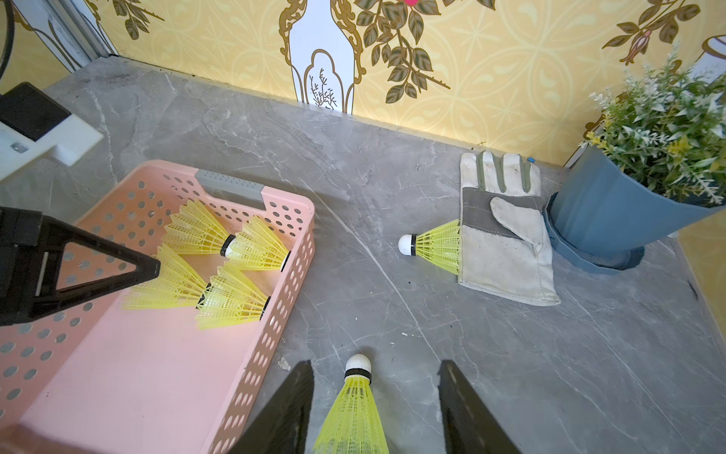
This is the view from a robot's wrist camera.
the loose shuttlecock located at <354, 405> forward offset from the jaw tips along the gripper's axis:
7 centimeters.
the loose shuttlecock located at <354, 405> lateral side relative to the gripper:
Left.
